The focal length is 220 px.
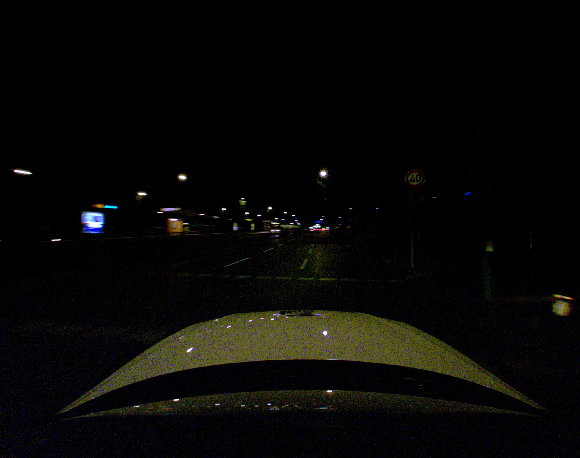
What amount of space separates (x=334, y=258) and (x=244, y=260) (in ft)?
15.4

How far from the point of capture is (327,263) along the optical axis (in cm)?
972

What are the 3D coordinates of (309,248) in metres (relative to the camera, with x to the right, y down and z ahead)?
(1.26, 1.70, 18.29)

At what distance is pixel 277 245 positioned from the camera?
2109cm

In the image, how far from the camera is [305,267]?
888 centimetres

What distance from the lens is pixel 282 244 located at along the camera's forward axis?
22.3m

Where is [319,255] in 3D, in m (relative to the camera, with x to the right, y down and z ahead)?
(1.55, 1.65, 13.23)

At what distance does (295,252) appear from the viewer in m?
14.6

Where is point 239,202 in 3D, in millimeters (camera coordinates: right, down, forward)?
(-16561, -7746, 66239)

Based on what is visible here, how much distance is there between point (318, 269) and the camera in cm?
851

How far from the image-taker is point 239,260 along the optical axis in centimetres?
1093

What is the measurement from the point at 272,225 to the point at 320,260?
4987 centimetres

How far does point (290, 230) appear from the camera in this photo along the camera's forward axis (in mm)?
74182

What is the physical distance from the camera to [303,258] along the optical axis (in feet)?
39.0
